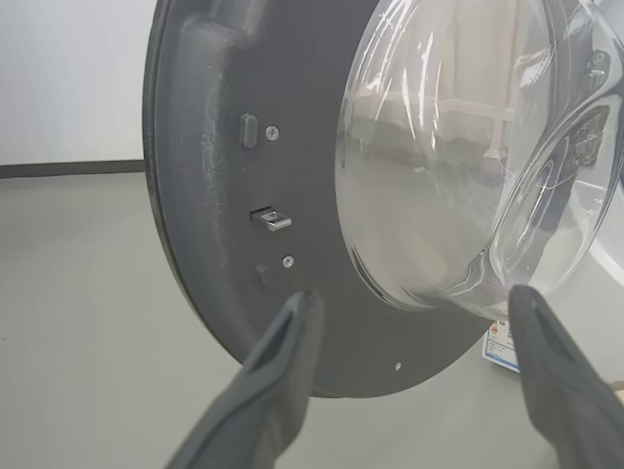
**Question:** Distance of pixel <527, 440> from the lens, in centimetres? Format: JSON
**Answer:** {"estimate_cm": 60.5}

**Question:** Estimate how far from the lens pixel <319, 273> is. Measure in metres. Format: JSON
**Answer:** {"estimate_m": 0.286}

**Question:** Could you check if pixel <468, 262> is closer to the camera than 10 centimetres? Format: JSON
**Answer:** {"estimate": false}

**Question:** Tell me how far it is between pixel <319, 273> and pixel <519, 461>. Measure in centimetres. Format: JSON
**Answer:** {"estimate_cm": 48.6}

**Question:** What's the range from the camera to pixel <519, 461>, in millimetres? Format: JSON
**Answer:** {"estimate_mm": 580}

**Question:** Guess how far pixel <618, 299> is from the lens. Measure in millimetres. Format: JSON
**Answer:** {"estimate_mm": 528}

